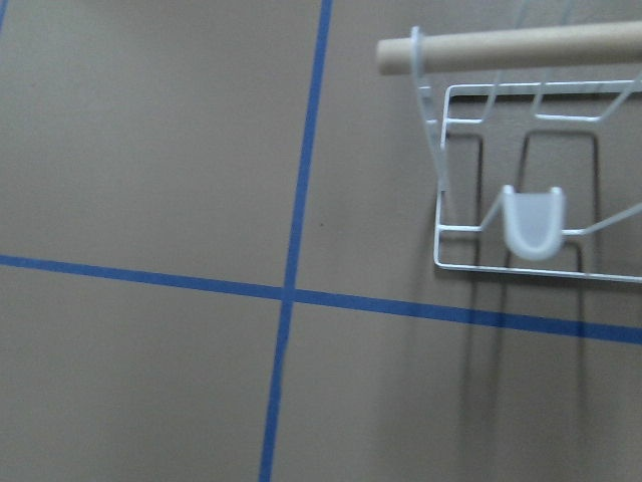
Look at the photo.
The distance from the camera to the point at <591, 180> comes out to 11.9in.
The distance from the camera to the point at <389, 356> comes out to 13.0in.
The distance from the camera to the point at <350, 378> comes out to 13.3in.
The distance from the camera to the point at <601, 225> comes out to 11.6in.
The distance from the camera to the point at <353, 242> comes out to 13.9in.
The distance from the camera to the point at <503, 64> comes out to 7.0in.
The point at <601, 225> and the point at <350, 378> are 7.7in apart.
